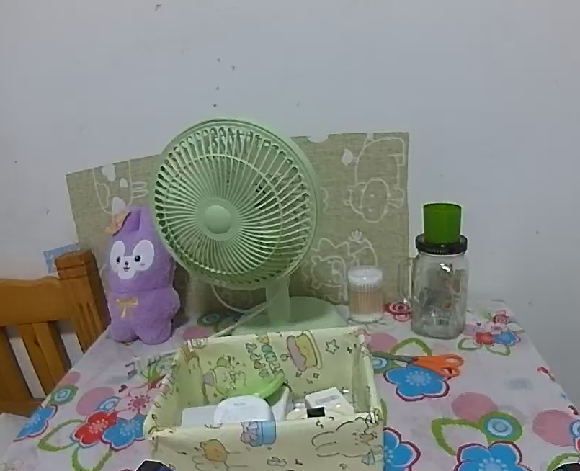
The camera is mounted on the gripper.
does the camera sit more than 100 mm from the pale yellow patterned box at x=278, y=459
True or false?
true
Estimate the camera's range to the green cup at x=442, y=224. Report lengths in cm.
About 56.4 cm.
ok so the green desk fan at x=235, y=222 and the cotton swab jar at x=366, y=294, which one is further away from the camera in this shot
It would be the cotton swab jar.
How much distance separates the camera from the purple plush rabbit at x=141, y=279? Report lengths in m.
It's 0.681 m away.
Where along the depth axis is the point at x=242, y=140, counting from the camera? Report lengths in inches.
I'd say 19.2 in.
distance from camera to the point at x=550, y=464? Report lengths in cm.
33.1 cm or so.
